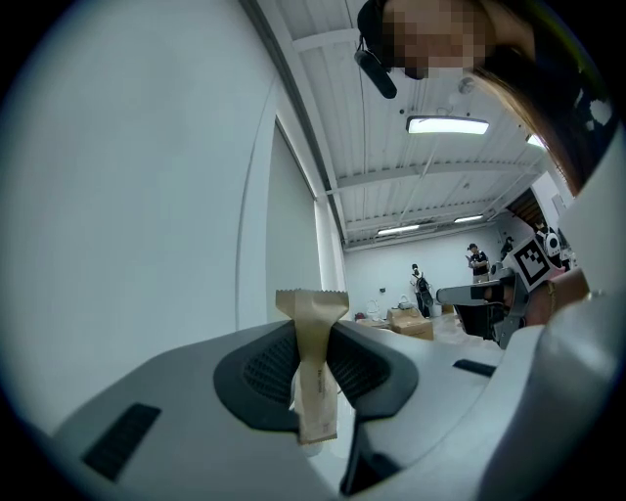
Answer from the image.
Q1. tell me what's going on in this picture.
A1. it's a wide fisheye view from a gripper with dark fingertips pinching a tan packet, with a person leaning in at the top right, and other people and cardboard boxes farther back in a bright white room.

Q2. Depth to the surface at (304, 265), please. Measure in metres.
A2. 1.34 m

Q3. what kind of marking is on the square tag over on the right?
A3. it has a blocky black and white pattern, like a fiducial marker.

Q4. Is the tan packet at (315, 361) more distant from the camera than 0.04 m?
A4. yes

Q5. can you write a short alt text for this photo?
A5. a gripper holds a small tan packet in a white room, with a few people in the background.

